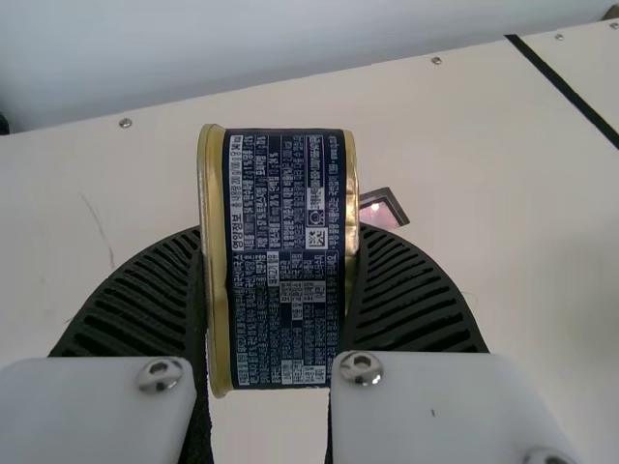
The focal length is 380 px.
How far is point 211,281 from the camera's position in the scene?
0.367ft

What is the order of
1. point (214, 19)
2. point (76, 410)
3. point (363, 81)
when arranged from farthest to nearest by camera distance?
point (363, 81), point (214, 19), point (76, 410)

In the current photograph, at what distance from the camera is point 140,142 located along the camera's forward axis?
0.43 meters

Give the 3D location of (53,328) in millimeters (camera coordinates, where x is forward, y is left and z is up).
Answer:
(320, 219, -88)

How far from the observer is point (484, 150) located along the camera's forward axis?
0.49m

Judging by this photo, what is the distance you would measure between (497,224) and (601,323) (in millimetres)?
144

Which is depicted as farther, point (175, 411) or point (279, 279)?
point (279, 279)

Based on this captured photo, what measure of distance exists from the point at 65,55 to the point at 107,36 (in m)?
0.05

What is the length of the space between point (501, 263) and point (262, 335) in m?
0.38

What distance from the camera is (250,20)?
1.520 ft

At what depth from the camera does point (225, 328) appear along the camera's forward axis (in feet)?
0.38

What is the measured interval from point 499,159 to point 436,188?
11.1 centimetres

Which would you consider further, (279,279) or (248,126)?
(248,126)

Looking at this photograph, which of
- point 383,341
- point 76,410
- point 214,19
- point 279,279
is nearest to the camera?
point 76,410

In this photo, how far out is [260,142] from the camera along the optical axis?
11.2 cm

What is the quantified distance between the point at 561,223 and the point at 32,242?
0.58m

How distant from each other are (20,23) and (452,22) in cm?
57.0

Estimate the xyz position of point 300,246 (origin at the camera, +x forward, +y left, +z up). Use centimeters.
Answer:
(11.3, 0.3, -0.6)

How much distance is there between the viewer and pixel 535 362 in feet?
1.20

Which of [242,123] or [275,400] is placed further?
[242,123]

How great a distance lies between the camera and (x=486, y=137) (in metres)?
0.51

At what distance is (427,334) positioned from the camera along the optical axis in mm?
84

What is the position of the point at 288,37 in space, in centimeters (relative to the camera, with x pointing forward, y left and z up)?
(50.4, 2.8, 25.3)
